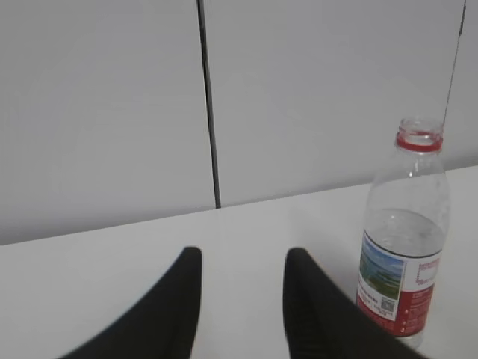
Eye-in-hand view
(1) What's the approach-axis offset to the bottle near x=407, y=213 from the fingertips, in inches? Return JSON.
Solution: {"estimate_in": 5.7}
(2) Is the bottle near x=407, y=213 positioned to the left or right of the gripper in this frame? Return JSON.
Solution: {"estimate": "right"}
